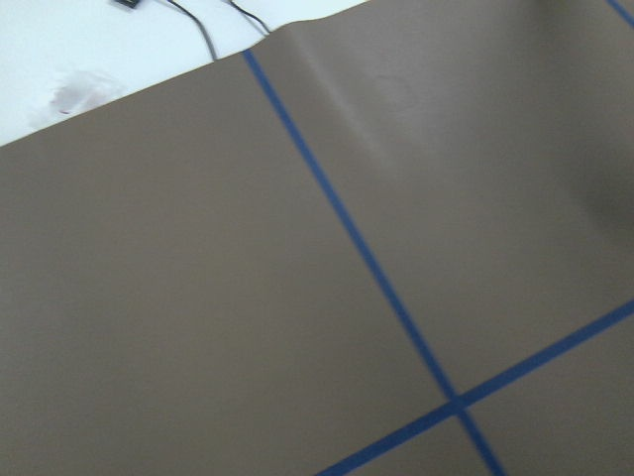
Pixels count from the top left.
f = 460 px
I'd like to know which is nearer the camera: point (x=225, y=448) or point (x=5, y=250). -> Point (x=225, y=448).
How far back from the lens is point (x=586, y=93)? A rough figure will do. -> About 356mm.
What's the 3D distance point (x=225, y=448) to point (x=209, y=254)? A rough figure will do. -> About 162mm.
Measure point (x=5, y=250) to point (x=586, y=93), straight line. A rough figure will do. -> About 532mm.
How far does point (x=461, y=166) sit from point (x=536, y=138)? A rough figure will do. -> About 61mm.
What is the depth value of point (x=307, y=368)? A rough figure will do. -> About 373mm.
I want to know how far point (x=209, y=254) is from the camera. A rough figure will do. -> About 400mm.
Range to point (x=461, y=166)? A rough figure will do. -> About 368mm.
